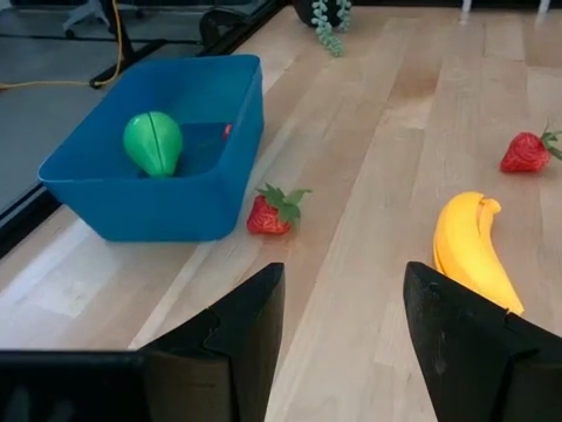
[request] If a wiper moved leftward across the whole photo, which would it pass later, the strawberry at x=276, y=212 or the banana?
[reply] the strawberry
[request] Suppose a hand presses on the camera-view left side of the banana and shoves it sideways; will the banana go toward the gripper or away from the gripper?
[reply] away from the gripper
